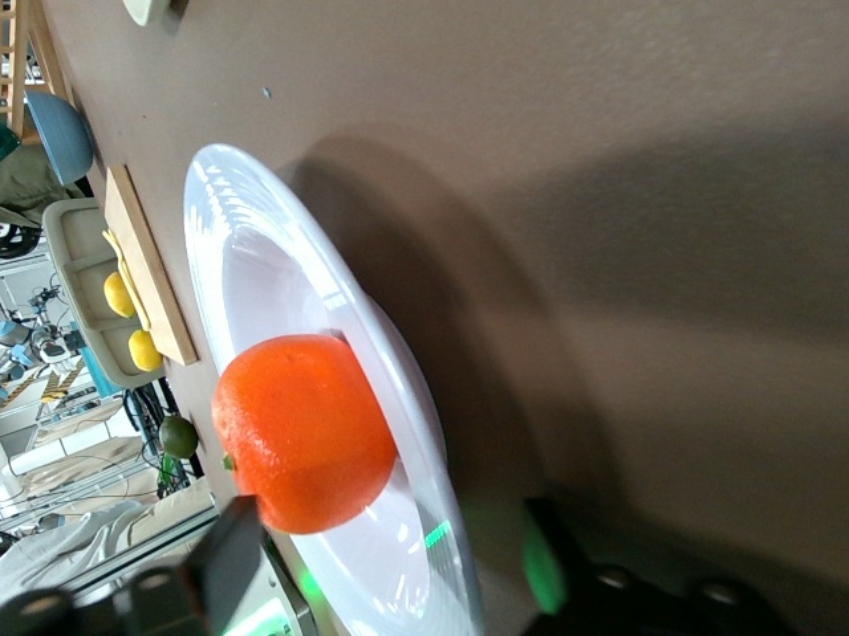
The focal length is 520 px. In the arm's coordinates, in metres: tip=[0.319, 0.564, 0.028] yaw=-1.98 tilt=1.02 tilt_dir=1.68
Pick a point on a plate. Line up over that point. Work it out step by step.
Plate: at (393, 570)
Spot straight below the gripper: (455, 470)
Error right in the picture ≈ -0.017 m
Error up in the picture ≈ -0.064 m
Picture right, in the arm's axes = (cos(yaw), sin(yaw)) = (cos(-1.98), sin(-1.98)) = (-0.398, -0.917)
Picture up, in the arm's axes = (-sin(yaw), cos(yaw)) = (0.917, -0.398)
Move = error right × picture right + error up × picture up = -0.017 × (-0.398, -0.917) + (-0.064) × (0.917, -0.398) = (-0.052, 0.041) m
New position = tip + move = (0.319, 0.564) + (-0.052, 0.041) = (0.267, 0.605) m
Distance to move = √((-0.052)² + 0.041²) = 0.066 m
Lined up already (within 0.02 m)? 0.066 ≥ 0.02, so no
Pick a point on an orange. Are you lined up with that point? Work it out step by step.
Orange: at (301, 429)
Spot straight below the gripper: (455, 470)
Error right in the picture ≈ -0.031 m
Error up in the picture ≈ 0.018 m
Picture right, in the arm's axes = (cos(yaw), sin(yaw)) = (cos(-1.98), sin(-1.98)) = (-0.398, -0.917)
Picture up, in the arm's axes = (-sin(yaw), cos(yaw)) = (0.917, -0.398)
Move = error right × picture right + error up × picture up = -0.031 × (-0.398, -0.917) + 0.018 × (0.917, -0.398) = (0.029, 0.021) m
New position = tip + move = (0.319, 0.564) + (0.029, 0.021) = (0.348, 0.585) m
Distance to move = √(0.029² + 0.021²) = 0.036 m
Lined up (within 0.02 m)? 0.036 ≥ 0.02, so no
